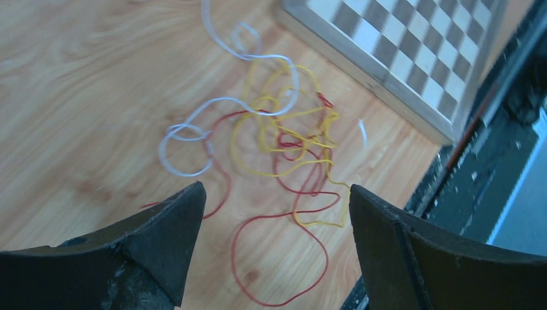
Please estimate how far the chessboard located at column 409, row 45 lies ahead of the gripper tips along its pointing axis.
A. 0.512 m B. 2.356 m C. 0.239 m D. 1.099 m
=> C. 0.239 m
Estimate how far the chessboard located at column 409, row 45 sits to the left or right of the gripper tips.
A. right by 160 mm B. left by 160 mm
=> A. right by 160 mm
